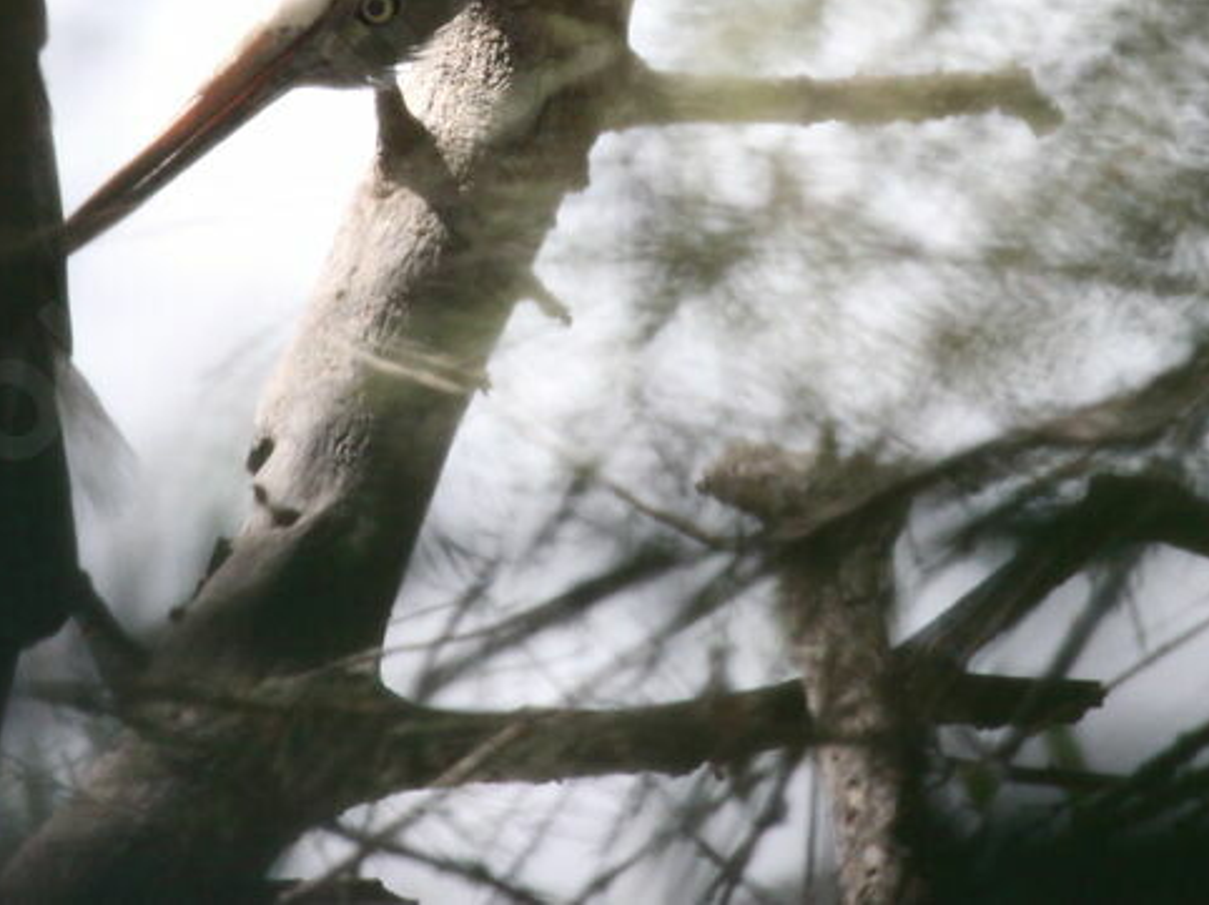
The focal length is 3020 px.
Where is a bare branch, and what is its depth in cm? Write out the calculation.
Pixel: (650, 730)
Edge pixels: (352, 748), (1102, 695)
Apparent span = √((1102 − 352)² + (748 − 695)²) = 752 px
Real span ≈ 27.0 cm
Depth = focal length × real span ÷ apparent span = 3020 × 27.0 ÷ 752 = 108.4 cm
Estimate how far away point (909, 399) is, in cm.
109.0
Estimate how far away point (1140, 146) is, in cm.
110.1
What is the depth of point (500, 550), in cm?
110.1
